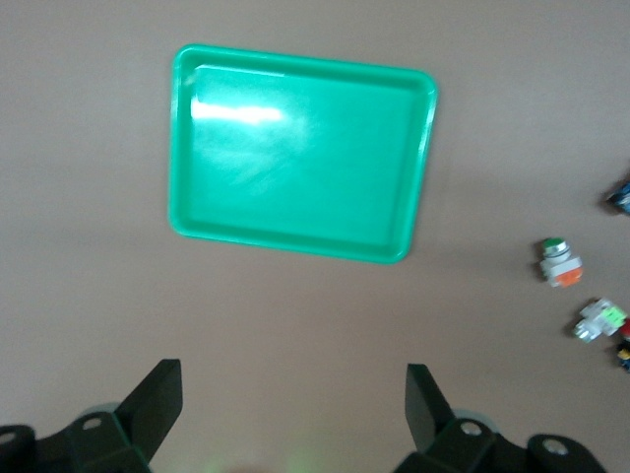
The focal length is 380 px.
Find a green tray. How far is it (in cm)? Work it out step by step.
Pixel: (298, 153)
Opposite edges: (171, 139), (422, 169)
Apparent span = sqrt((422 - 171)^2 + (169 - 139)^2) = 253 px
Real span ≈ 33.6 cm
Depth = focal length * real span / apparent span = 380 * 33.6 / 253 = 50.5 cm
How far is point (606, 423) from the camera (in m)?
0.601
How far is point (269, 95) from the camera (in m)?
0.505
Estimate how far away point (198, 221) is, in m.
0.555
